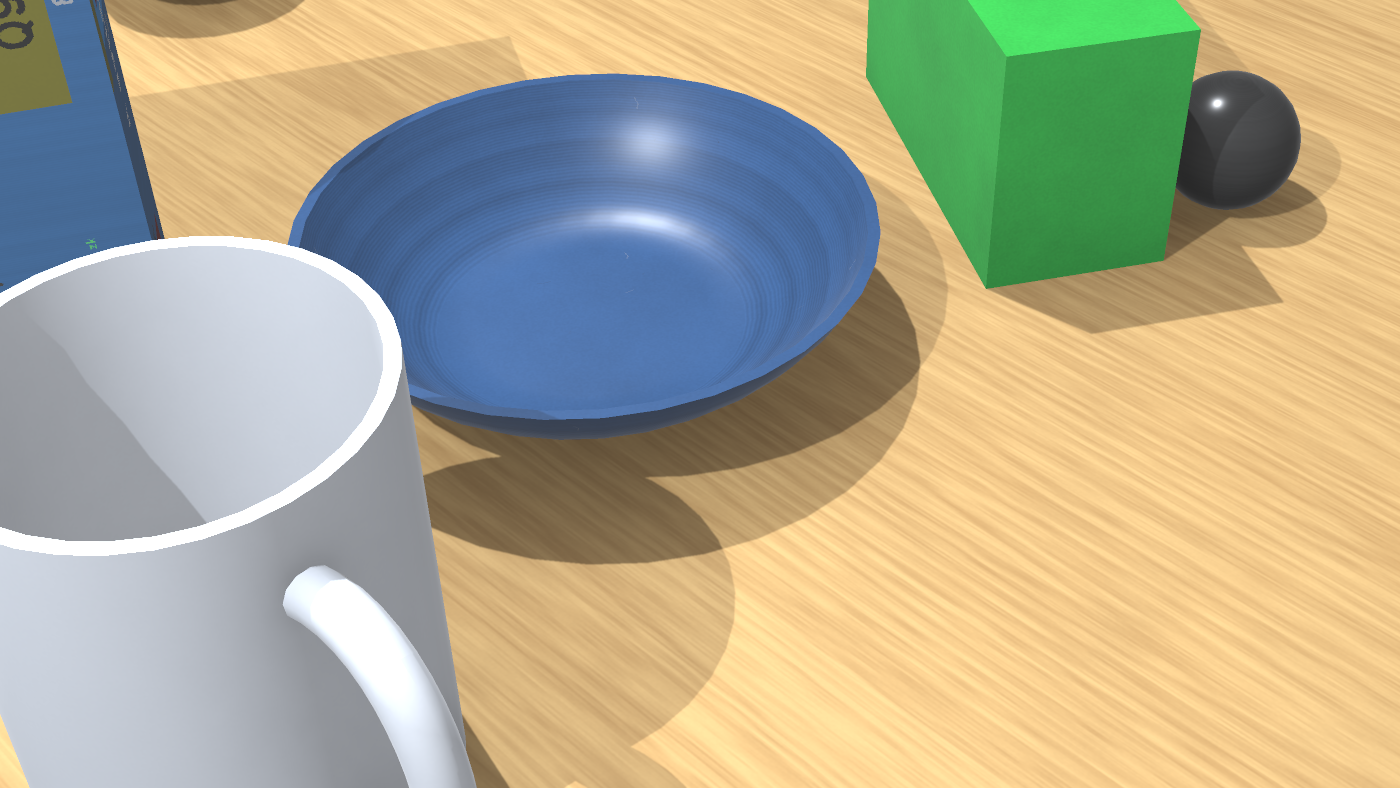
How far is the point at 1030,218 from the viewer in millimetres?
482

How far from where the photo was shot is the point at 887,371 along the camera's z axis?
1.541 ft

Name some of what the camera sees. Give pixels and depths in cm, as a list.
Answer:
- ball [1237,141]: 49.3 cm
- bowl [598,249]: 50.5 cm

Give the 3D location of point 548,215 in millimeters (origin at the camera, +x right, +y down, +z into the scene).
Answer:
(-41, -48, 513)

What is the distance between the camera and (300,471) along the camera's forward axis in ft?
1.23

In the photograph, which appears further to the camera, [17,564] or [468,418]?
[468,418]

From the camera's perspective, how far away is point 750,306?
483mm

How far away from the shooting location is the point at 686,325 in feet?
1.57

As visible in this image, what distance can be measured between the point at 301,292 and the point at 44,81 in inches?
3.98

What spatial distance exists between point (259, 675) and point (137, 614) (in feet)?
0.08

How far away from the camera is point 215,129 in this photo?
1.849 feet

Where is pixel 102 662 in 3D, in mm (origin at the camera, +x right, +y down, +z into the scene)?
(-93, 42, 297)

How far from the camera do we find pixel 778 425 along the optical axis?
455 millimetres

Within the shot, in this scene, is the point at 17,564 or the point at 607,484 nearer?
the point at 17,564

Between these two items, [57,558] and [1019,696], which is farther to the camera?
[1019,696]

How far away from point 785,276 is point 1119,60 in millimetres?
97

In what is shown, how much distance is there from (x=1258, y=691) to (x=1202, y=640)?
17 millimetres

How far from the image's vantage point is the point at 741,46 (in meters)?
0.59
